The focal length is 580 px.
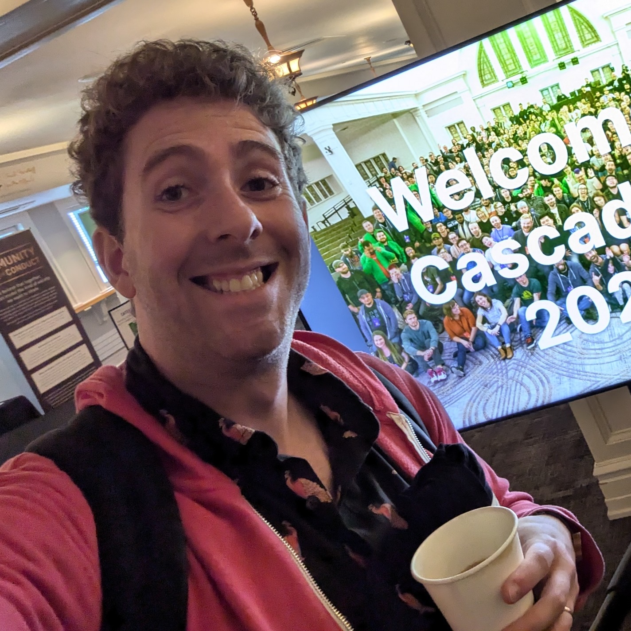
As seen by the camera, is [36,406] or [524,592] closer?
[524,592]

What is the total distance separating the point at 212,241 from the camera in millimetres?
783

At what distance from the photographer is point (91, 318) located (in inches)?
265

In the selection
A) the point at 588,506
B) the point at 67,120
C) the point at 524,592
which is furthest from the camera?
the point at 67,120

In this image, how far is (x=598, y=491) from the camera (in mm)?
2426

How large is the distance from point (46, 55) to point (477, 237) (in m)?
3.29

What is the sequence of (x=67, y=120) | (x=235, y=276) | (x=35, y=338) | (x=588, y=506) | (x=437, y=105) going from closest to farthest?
(x=235, y=276)
(x=437, y=105)
(x=588, y=506)
(x=35, y=338)
(x=67, y=120)

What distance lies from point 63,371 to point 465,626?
324 centimetres

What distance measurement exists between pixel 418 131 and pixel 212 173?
1104mm

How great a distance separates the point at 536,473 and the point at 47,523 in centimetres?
257

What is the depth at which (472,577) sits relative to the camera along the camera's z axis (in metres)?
0.55

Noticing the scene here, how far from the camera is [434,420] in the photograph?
1104mm

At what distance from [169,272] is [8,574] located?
0.39 metres

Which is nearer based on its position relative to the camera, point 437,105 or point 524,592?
point 524,592

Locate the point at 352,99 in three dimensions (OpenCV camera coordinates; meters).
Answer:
(0.11, -0.67, 1.80)

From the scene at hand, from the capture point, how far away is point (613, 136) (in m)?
1.61

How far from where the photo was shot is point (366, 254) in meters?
1.86

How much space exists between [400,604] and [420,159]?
1.36 metres

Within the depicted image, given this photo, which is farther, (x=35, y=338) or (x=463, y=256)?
(x=35, y=338)

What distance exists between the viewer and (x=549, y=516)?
90 centimetres

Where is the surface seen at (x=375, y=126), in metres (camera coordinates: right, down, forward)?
(0.19, -0.58, 1.78)

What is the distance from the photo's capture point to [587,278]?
1.70 meters

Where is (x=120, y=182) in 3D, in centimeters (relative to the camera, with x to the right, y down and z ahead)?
(-29, -20, 87)
